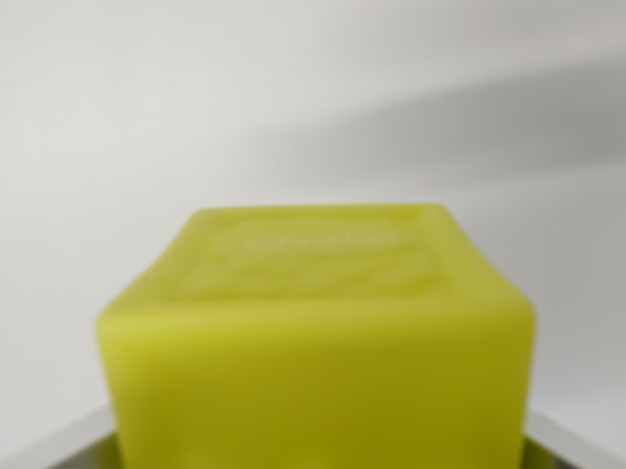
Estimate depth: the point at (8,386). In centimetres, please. 39.8 centimetres
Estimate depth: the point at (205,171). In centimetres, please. 34.6 centimetres
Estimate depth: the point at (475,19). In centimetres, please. 31.1 centimetres
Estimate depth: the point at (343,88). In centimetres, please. 32.7 centimetres
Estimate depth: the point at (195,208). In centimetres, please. 35.3 centimetres
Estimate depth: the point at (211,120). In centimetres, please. 33.7 centimetres
